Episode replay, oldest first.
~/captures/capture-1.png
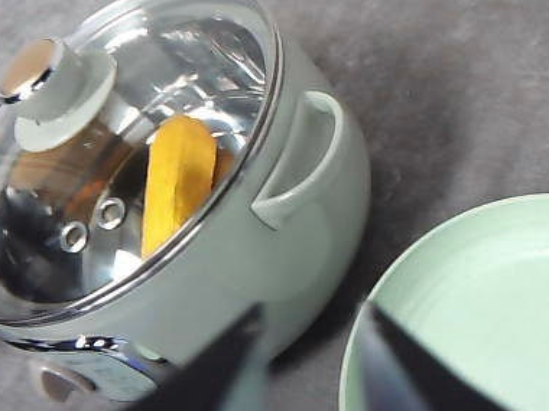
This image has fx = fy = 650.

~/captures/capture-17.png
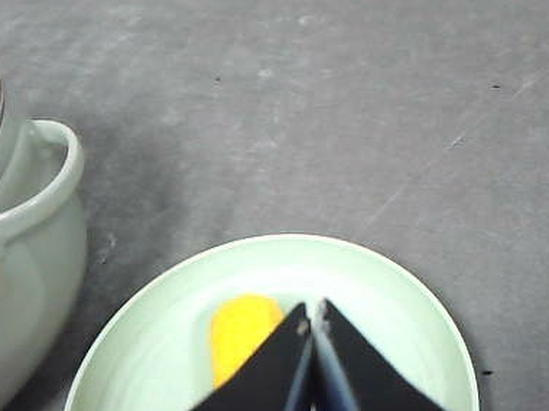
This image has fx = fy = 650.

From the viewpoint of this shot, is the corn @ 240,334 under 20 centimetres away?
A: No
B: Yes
A
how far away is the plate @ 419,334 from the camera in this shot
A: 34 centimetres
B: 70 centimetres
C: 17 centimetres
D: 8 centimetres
A
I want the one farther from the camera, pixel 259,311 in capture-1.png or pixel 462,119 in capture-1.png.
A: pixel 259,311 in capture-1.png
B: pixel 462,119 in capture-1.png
B
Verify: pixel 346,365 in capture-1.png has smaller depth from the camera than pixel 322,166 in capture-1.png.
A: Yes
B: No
B
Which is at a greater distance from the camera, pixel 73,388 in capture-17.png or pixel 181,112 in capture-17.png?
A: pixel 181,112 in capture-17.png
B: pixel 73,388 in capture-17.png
A
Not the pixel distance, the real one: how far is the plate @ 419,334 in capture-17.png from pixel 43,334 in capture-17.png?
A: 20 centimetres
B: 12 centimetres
A
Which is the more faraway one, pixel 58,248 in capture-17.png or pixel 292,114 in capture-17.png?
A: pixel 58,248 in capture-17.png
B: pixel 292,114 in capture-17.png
B
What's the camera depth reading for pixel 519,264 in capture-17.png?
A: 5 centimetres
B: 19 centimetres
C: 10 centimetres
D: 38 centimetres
D
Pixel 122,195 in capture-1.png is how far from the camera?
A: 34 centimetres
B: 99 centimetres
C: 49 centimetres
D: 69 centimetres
C
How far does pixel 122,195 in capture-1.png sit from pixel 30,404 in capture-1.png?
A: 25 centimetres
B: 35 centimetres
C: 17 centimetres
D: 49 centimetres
C
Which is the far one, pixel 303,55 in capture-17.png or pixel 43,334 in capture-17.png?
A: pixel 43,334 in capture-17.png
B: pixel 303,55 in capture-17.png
B
